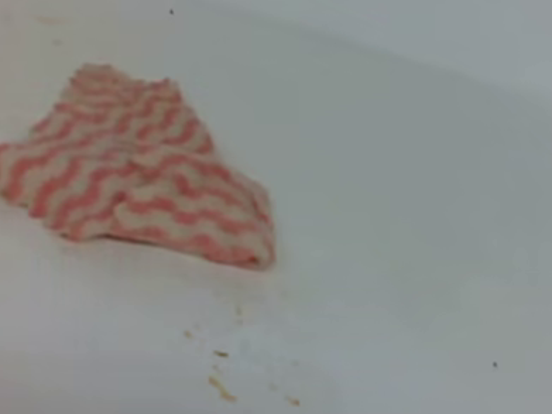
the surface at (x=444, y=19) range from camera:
643 millimetres
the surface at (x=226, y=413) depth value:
323 millimetres
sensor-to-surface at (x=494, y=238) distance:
484 millimetres
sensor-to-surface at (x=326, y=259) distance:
422 millimetres
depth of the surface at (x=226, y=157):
474 millimetres
